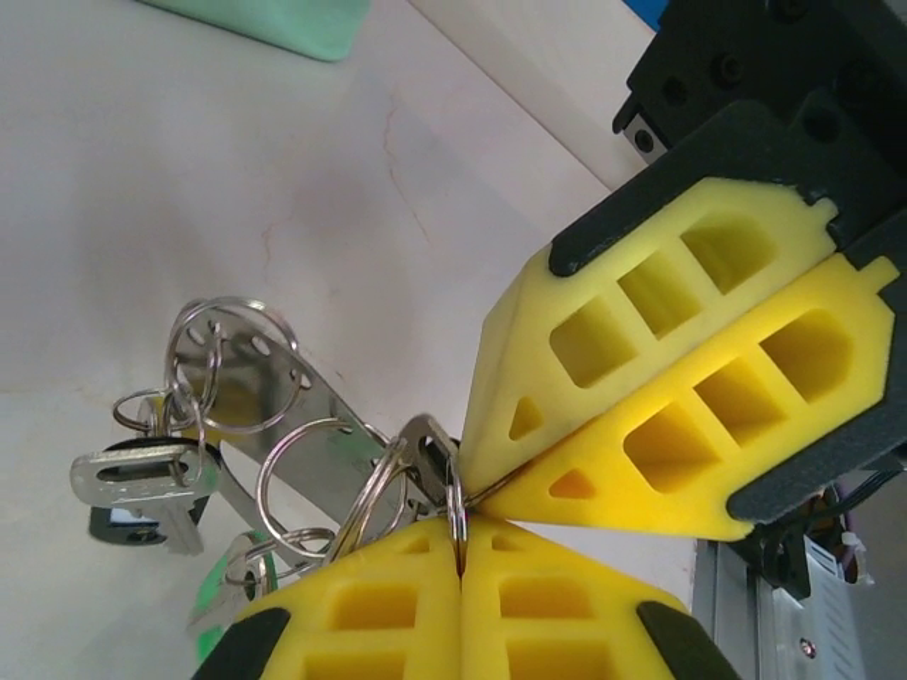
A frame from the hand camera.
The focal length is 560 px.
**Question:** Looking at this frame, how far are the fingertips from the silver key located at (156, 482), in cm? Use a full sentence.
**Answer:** The silver key located at (156, 482) is located 5.7cm from the end effector's fingertips.

